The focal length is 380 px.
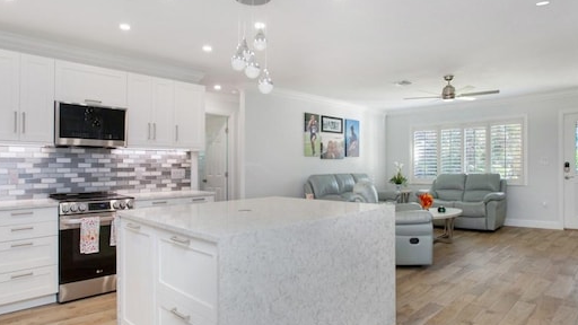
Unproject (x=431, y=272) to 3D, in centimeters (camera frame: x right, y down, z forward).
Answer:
(152, 117, 407)

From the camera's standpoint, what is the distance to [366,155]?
8.28m

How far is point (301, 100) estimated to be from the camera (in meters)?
6.79

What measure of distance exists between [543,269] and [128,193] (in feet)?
15.2

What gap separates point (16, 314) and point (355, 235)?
9.25 feet

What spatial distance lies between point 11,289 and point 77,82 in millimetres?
1898

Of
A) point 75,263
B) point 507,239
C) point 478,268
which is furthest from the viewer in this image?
point 507,239

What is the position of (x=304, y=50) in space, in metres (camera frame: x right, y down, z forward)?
(0.16, -1.20, 4.06)

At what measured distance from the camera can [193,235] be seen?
1.78 metres

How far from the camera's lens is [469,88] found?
605 cm

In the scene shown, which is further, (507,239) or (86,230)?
(507,239)

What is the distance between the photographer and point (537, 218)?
6.75 metres

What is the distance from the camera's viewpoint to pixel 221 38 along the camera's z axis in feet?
12.1

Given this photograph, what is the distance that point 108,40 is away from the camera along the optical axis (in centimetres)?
365

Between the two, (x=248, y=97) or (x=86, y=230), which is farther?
(x=248, y=97)

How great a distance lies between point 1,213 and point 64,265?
0.66m

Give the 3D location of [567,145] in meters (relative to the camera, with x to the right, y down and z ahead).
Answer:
(4.70, -0.30, 6.48)

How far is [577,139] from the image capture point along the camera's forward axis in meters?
6.40

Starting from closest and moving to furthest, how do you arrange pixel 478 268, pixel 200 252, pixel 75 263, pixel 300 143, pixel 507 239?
pixel 200 252, pixel 75 263, pixel 478 268, pixel 507 239, pixel 300 143

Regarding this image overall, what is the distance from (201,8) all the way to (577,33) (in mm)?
3445

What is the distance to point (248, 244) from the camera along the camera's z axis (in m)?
1.77

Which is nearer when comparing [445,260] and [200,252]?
[200,252]

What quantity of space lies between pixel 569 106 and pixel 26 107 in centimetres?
771
